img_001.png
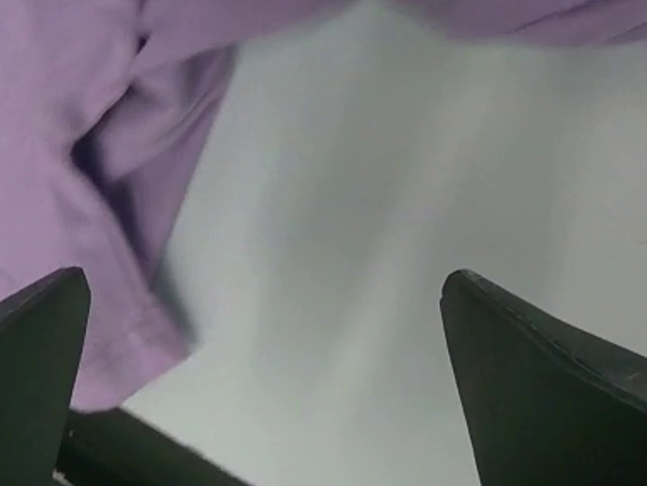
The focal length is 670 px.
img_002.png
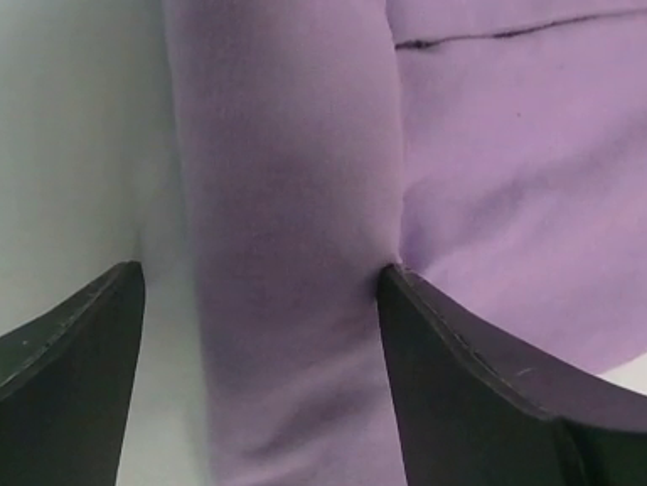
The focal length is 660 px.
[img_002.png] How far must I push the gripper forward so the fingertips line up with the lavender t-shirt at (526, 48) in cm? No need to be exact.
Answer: Close to 6 centimeters.
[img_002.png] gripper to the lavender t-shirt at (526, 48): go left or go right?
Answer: Easy: right.
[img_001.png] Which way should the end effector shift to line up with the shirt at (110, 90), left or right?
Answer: Hmm, left.
